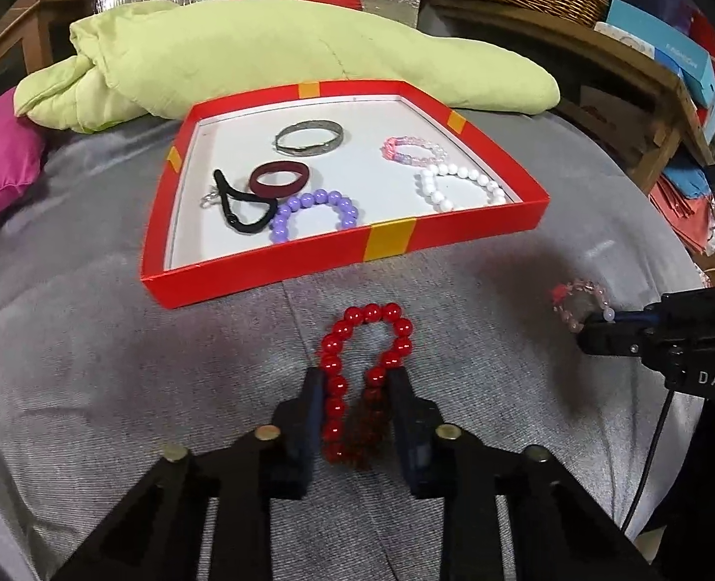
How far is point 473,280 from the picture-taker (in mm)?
167

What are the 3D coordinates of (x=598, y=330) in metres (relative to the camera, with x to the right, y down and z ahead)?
(0.136, 0.021, 0.129)

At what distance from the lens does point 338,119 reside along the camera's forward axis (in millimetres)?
283

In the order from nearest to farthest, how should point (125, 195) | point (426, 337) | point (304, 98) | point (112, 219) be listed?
point (426, 337), point (112, 219), point (125, 195), point (304, 98)

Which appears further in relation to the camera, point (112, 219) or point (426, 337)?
point (112, 219)

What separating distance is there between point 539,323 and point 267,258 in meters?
0.154

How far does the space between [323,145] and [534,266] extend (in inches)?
7.37

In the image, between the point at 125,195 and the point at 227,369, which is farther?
the point at 125,195

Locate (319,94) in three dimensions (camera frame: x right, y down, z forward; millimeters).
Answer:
(-45, -238, 308)

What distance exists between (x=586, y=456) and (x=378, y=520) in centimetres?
11.4

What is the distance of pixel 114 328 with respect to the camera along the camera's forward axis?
0.135 meters

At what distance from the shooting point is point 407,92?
32.2cm

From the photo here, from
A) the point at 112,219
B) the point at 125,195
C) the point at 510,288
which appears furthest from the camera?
the point at 125,195

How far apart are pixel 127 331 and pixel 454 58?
473 mm

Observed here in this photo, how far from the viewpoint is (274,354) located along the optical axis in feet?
0.446

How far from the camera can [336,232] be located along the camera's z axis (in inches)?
5.73

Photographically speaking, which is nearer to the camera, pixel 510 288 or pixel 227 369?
pixel 227 369

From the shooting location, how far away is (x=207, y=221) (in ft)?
0.613

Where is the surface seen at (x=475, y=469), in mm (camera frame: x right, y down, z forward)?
(29, 44, 61)

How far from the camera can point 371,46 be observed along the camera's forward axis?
0.283m

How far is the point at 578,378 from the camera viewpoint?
13.1 cm

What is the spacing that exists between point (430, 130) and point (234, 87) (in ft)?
0.744

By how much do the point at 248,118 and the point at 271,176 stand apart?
139 millimetres
